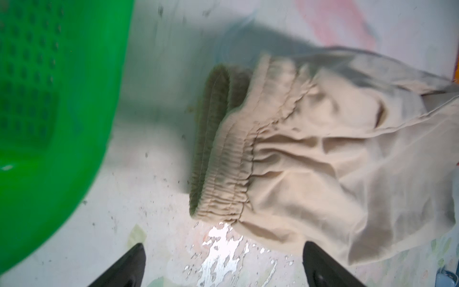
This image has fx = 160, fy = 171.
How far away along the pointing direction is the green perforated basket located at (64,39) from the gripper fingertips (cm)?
The green perforated basket located at (64,39): 8.4cm.
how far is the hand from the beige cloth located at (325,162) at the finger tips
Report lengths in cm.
Looks like 14.4cm.
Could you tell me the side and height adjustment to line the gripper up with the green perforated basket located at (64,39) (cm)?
It needs 11.7cm to the left and 10.6cm up.
